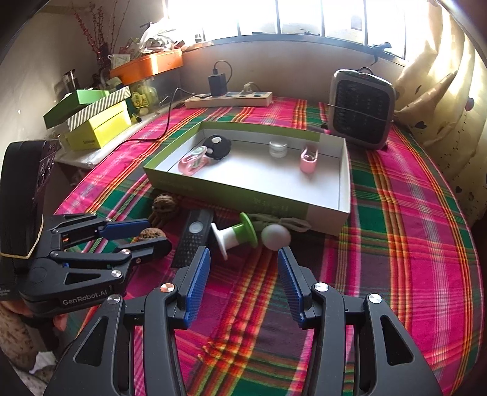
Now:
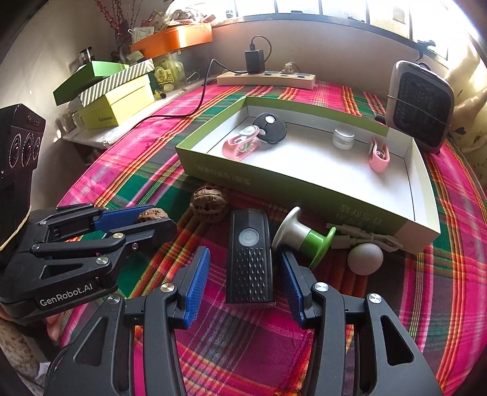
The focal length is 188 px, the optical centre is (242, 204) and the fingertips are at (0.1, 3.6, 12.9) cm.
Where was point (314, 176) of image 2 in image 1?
[244, 182]
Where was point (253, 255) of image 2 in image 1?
[195, 239]
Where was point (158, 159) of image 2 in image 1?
[133, 177]
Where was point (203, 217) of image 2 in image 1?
[161, 215]
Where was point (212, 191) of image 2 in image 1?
[166, 196]
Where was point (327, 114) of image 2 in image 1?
[267, 129]
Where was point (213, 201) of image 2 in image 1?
[166, 203]
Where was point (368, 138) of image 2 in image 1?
[302, 145]
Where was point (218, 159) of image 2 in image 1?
[174, 175]
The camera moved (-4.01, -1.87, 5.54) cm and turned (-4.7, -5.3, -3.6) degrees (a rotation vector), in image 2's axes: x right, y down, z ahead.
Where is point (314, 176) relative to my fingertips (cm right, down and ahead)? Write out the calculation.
In image 1: (244, 182)
Lens distortion: too large to triangulate
Depth by eye ~ 16.9 cm
Right of the camera ~ 7.0 cm
Down from the camera ~ -2.7 cm
Offset = (right, down, depth) - fingertips = (7.0, -2.7, 16.9) - (0.1, 3.6, 12.9) = (6.9, -6.3, 4.0) cm
Between the fingers? no
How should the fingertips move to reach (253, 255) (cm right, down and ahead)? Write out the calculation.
In image 1: (195, 239)
Lens distortion: too large to triangulate
Depth by eye ~ 10.7 cm
Right of the camera = (x - centre x) * depth / focal length = (253 - 242) * 10.7 / 188 = 0.6 cm
Down from the camera = (y - centre y) * depth / focal length = (255 - 204) * 10.7 / 188 = 2.9 cm
Offset = (right, down, depth) - fingertips = (0.6, 2.9, 10.7) - (0.1, 3.6, 12.9) = (0.5, -0.7, -2.2) cm
Between the fingers? maybe
